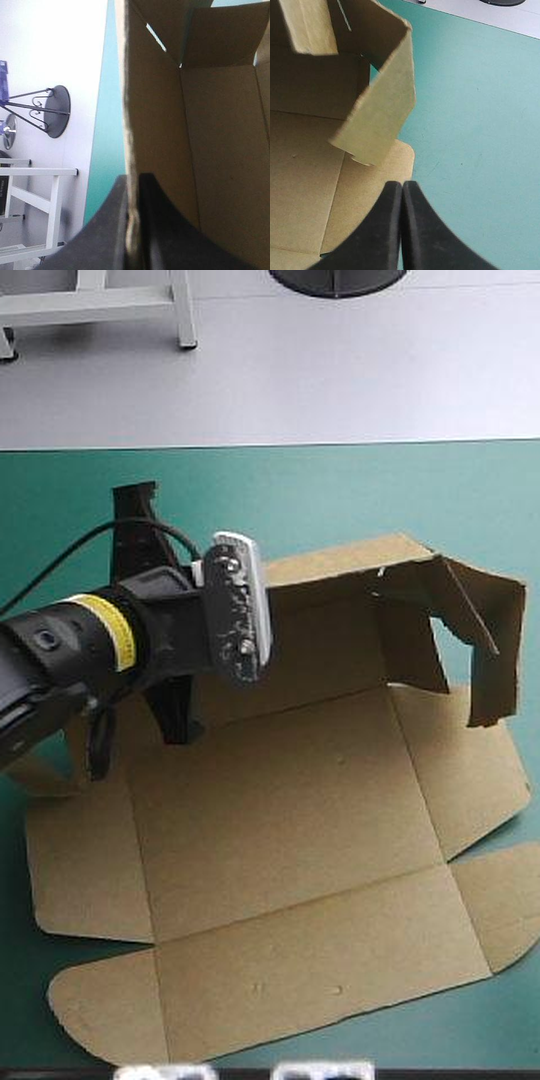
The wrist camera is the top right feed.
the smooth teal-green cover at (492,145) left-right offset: 5.9 inches right
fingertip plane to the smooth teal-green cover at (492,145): 12.6 inches
